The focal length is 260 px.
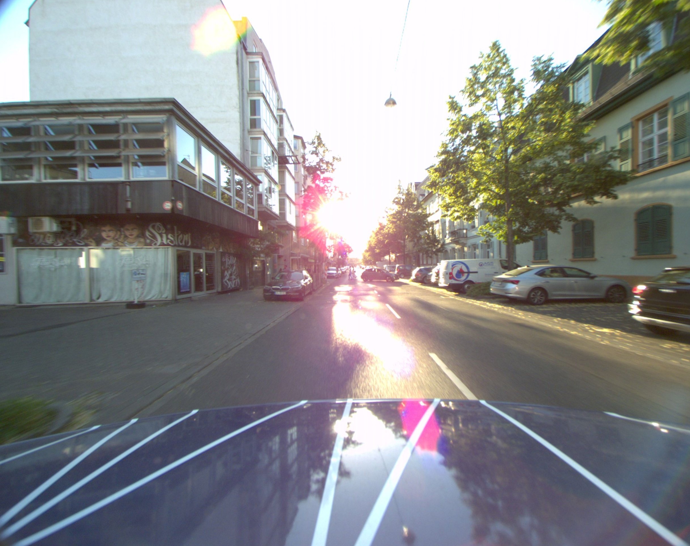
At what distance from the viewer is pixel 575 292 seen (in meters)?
9.09

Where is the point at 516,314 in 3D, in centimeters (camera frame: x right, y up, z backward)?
(585, -141, -867)

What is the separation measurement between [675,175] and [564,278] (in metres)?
6.06

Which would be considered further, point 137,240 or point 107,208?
point 137,240

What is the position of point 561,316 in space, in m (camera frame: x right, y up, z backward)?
(6.79, -1.36, -7.91)

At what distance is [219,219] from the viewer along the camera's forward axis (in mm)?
12113

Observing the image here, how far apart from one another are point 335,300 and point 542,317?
27.7 ft

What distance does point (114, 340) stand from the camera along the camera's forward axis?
6.16 m

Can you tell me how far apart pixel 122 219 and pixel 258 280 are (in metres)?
10.9

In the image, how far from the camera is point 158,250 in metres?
10.7

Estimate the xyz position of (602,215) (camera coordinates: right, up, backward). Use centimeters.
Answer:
(1280, 287, -1248)

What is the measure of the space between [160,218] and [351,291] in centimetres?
1127

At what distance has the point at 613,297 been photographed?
29.4ft

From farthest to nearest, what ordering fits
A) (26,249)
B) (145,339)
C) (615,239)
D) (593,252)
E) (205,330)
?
(593,252) > (615,239) > (26,249) > (205,330) > (145,339)

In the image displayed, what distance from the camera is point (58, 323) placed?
25.0ft

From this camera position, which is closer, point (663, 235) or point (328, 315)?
point (328, 315)

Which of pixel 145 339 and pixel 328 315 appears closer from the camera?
pixel 145 339

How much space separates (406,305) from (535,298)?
4707mm

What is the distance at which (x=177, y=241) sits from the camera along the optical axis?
36.4 feet

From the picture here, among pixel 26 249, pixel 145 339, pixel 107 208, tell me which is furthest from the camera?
pixel 26 249

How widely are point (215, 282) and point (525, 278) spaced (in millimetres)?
14414

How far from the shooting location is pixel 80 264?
10318mm

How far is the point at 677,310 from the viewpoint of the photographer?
445 centimetres
